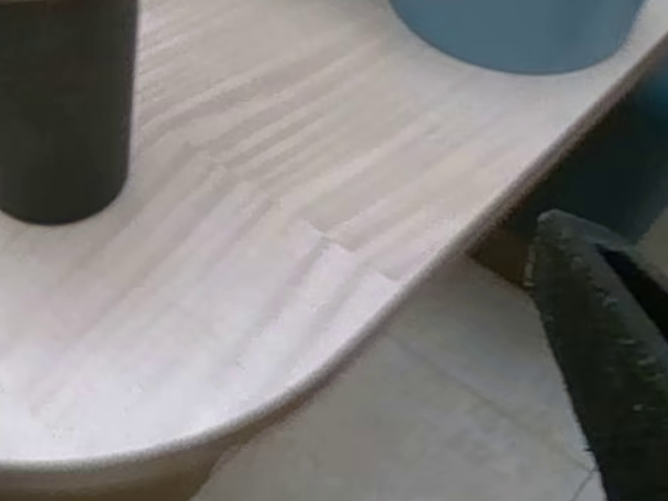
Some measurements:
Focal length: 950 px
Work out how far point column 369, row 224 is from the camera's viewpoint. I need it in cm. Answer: About 42.7 cm
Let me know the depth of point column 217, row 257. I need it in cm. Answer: About 40.4 cm
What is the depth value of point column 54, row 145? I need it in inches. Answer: About 13.9 in
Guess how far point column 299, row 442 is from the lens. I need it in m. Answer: About 1.164 m
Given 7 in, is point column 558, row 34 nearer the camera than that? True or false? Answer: False
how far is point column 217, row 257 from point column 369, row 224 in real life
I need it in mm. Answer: About 70 mm
